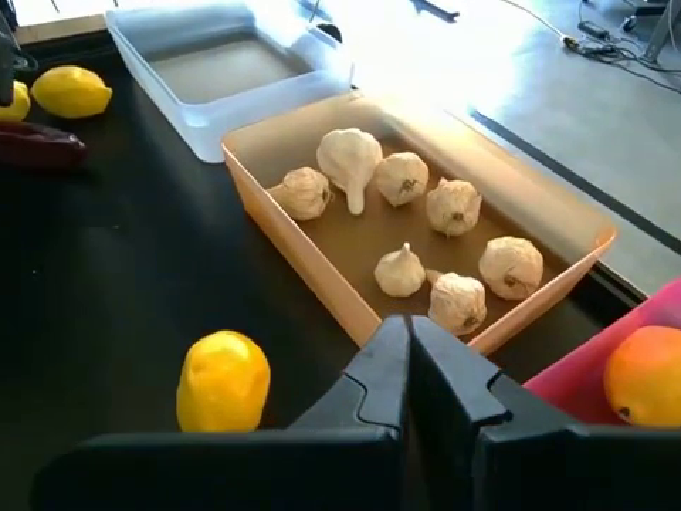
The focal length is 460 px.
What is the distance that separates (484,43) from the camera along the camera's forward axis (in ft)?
9.22

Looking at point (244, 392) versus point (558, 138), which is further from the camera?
point (558, 138)

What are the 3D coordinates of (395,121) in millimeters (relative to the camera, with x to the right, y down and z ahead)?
(55, -133, 457)

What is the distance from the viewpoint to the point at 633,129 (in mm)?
2146

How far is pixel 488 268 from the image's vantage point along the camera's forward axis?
1.083 ft

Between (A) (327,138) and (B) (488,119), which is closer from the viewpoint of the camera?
(A) (327,138)

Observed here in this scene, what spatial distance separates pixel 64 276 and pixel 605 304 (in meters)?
0.41

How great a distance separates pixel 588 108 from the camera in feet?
7.48

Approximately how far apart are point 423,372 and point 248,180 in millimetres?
288

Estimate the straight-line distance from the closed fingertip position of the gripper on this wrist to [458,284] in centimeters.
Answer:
20.9

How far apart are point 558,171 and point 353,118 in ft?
5.74

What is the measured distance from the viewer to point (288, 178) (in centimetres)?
38.3

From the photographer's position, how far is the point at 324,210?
40.9 centimetres

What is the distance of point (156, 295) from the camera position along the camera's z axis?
0.35 meters

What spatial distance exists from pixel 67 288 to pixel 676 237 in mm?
1930

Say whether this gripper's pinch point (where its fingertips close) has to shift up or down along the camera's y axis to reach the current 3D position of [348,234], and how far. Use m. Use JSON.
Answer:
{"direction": "up", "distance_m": 0.036}

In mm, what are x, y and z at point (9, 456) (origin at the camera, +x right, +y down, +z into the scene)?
(-186, 113, 270)

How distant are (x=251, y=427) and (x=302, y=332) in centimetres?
8.2

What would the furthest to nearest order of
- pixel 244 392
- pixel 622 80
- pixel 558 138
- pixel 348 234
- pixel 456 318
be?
pixel 622 80 > pixel 558 138 > pixel 348 234 > pixel 456 318 > pixel 244 392

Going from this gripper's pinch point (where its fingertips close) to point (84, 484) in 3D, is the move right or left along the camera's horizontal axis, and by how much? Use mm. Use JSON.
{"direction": "left", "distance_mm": 37}

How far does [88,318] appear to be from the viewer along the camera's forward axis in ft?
1.09

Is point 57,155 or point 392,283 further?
point 57,155

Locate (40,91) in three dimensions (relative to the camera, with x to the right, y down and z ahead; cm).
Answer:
(-30.1, -16.5, 48.0)

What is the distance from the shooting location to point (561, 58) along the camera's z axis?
2679mm

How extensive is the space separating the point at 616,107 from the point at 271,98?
2473 mm

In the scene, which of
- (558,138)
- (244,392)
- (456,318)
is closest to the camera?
(244,392)

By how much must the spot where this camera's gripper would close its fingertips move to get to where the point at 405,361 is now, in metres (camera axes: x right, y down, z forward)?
(-0.006, -0.001, -0.030)
